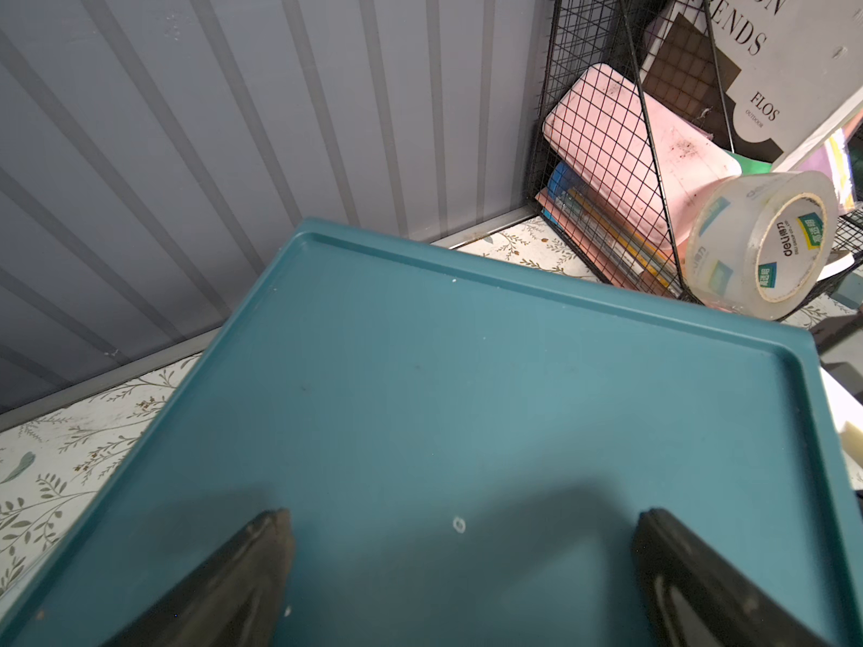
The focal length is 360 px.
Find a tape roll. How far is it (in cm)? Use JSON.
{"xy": [762, 234], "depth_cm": 26.7}
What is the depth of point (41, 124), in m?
0.25
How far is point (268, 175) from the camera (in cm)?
33.9
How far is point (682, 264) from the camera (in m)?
0.32
